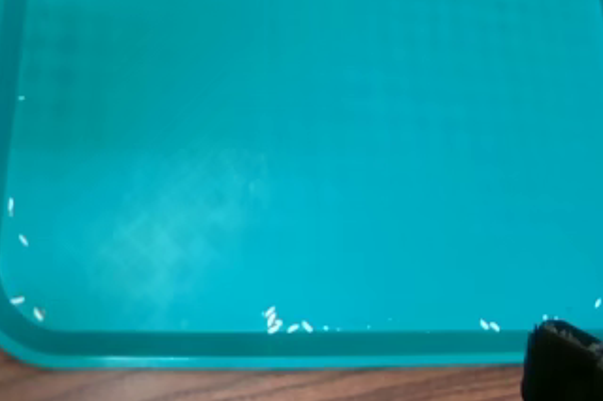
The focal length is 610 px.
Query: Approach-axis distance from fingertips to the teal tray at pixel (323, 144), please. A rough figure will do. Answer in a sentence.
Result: Ignoring sideways offset, the teal tray is ahead of the fingertips along the gripper's axis by 23cm.
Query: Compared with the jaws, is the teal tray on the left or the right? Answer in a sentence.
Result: To grasp the teal tray, the jaws have to slide right.
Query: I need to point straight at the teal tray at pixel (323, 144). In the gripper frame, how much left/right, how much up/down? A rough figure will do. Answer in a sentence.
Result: Aligning the claw with the teal tray at pixel (323, 144) in the end effector's frame takes 5cm to the right and 9cm down.
